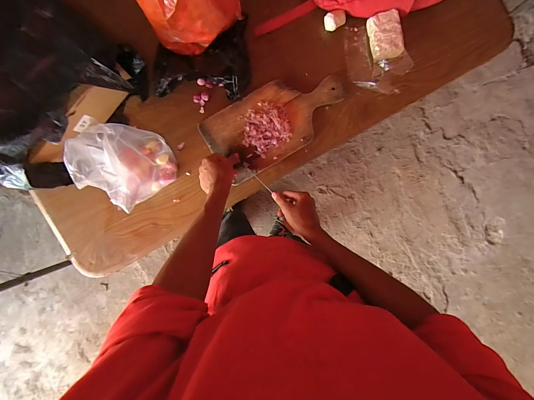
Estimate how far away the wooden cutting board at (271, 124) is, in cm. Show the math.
Endpoints: (211, 152), (337, 77)
True size: about 34.5 cm
Size in pixels = sqrt((337 - 211)^2 + (152 - 77)^2) = 147 px
Focal length: about 260 px
Distance from the camera = focal length * true size / size in pixels = 260 * 34.5 / 147 = 61.0 cm
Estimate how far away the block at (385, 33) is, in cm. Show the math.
Endpoints: (380, 12), (389, 59)
True size: about 11.2 cm
Size in pixels = sqrt((389 - 380)^2 + (59 - 12)^2) = 48 px
Distance from the camera = focal length * true size / size in pixels = 260 * 11.2 / 48 = 60.7 cm
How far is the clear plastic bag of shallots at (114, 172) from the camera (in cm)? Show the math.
Endpoints: (66, 167), (177, 167)
True size: about 21.9 cm
Size in pixels = 177 - 66 = 111 px
Distance from the camera = focal length * true size / size in pixels = 260 * 21.9 / 111 = 51.3 cm
